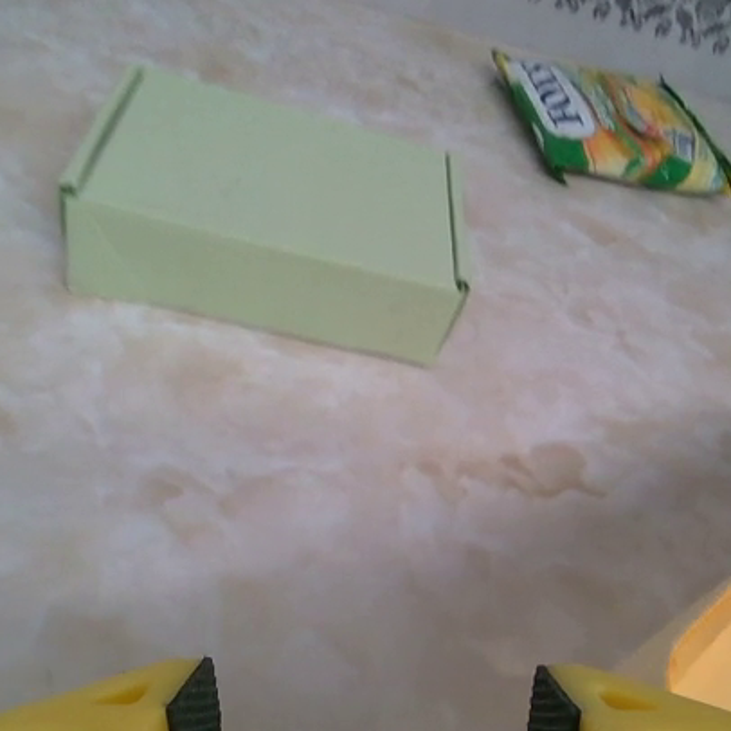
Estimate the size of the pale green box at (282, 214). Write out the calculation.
Actual size ≈ 15.0 cm
Endpoints: (67, 171), (466, 252)
Size in pixels = sqrt((466 - 67)^2 + (252 - 171)^2) = 407 px
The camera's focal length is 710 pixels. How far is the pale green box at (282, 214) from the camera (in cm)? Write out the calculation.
Depth = focal length * actual size / size in pixels = 710 * 15.0 / 407 = 26.2 cm
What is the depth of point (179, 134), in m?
0.282
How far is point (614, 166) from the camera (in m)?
0.439
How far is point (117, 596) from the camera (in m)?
0.202
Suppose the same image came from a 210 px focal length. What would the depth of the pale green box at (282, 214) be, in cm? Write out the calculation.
Depth = focal length * actual size / size in pixels = 210 * 15.0 / 407 = 7.7 cm
